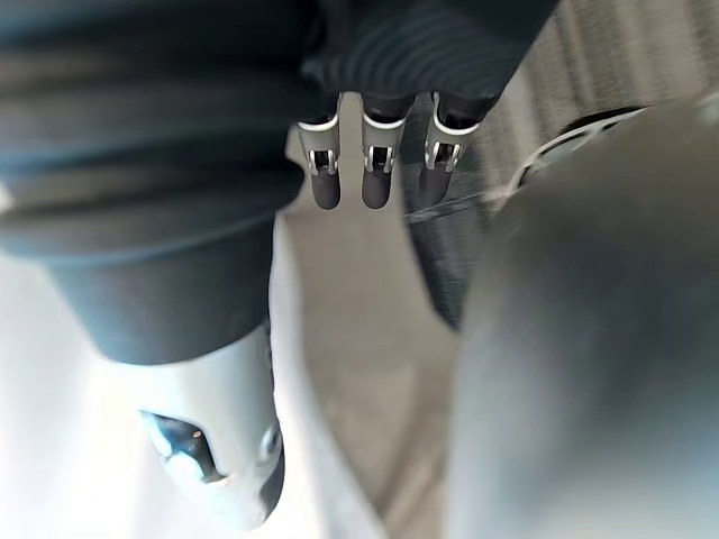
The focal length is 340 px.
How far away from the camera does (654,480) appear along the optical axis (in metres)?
0.100

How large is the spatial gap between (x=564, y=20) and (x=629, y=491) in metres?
0.633

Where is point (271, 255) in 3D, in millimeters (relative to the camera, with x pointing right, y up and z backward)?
(-18, 6, -76)

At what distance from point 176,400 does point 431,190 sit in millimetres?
129

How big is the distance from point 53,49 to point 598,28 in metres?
0.667

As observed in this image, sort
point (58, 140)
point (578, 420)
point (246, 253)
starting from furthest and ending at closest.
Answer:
point (578, 420) > point (246, 253) > point (58, 140)

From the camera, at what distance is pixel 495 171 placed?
587 mm

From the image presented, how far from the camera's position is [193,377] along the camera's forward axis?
0.072 m

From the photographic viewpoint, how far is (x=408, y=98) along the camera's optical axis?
0.388 feet

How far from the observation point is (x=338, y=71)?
0.061 meters

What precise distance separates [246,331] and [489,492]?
0.401 ft

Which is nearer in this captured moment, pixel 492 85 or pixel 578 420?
pixel 492 85

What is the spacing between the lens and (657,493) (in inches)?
3.82

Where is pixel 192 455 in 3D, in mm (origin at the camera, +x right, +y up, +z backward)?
(-37, -40, -79)

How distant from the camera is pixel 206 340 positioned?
7.0cm

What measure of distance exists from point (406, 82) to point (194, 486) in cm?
10.4

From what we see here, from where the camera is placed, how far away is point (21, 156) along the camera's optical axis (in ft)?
0.155

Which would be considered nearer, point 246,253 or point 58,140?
point 58,140

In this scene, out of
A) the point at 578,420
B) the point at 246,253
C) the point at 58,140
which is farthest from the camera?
the point at 578,420

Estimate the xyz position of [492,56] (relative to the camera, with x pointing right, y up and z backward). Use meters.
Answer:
(0.028, 0.044, -0.066)

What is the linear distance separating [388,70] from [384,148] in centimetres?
8.4

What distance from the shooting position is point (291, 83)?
56 mm

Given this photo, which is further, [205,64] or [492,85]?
[492,85]
